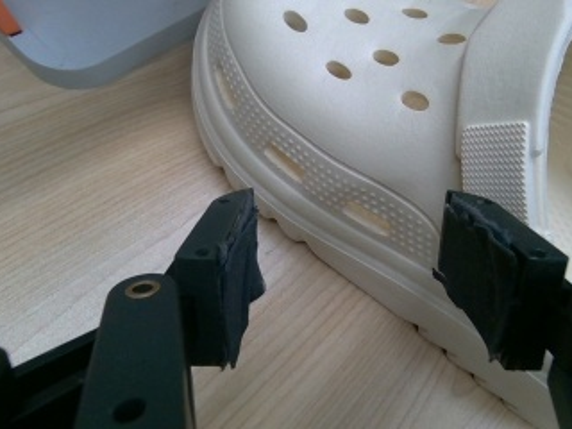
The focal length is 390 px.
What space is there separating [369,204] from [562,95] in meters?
0.104

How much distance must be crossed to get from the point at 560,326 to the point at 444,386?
10.3 cm

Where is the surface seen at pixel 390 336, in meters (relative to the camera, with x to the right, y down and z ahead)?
(0.044, 0.051, 0.160)

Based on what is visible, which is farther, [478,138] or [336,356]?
[336,356]

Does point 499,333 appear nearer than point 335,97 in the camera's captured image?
Yes

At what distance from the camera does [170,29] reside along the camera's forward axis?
189mm

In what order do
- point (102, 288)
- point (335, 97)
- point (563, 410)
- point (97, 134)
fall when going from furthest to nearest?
point (97, 134)
point (102, 288)
point (335, 97)
point (563, 410)

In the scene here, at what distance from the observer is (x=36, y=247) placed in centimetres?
15.1

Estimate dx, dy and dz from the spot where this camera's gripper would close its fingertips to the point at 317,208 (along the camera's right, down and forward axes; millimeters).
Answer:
(-6, -4, 32)

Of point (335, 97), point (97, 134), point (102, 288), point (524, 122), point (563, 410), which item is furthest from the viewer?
point (97, 134)

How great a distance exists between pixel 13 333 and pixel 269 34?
5.32 inches

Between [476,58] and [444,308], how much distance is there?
0.258ft

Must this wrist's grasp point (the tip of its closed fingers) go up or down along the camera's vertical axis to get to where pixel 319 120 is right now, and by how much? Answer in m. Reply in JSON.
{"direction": "up", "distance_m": 0.033}

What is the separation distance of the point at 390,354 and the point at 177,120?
0.457 feet

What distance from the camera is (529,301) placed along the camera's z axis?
0.068 metres

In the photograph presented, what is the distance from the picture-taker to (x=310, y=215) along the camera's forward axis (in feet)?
0.479

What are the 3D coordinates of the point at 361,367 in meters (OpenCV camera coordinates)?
(0.031, 0.061, 0.153)

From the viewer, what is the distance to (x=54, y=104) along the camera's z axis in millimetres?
175

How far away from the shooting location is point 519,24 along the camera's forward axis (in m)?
0.103

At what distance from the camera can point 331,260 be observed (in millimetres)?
159

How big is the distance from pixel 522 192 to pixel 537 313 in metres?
0.035

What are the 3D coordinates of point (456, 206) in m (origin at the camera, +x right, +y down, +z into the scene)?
(0.040, -0.002, 0.087)

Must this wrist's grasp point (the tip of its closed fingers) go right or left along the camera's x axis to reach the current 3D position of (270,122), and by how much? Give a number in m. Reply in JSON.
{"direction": "left", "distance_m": 0.022}

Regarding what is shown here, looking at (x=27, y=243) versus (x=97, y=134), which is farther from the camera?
(x=97, y=134)

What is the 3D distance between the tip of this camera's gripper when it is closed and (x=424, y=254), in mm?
35

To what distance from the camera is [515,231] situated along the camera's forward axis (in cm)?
7.3

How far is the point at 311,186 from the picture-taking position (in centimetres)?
14.0
